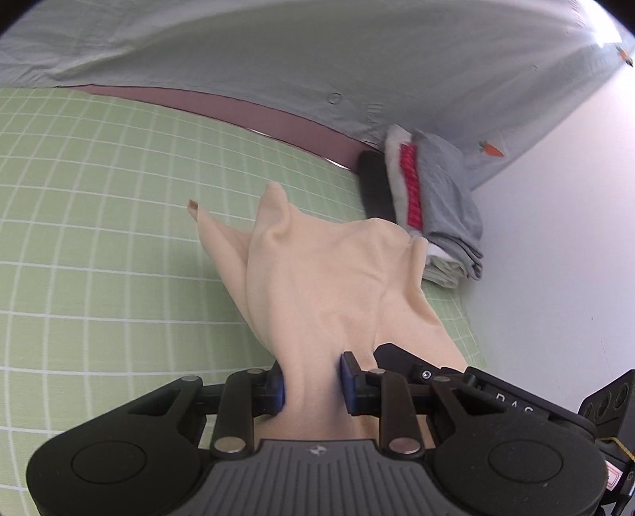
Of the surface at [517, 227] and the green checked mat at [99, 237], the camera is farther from the surface at [517, 227].
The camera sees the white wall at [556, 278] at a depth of 49 cm.
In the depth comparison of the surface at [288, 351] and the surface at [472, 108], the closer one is the surface at [288, 351].
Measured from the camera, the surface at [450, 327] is 56 cm away.
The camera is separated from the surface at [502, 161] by 59 cm.
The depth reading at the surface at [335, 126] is 54 cm.
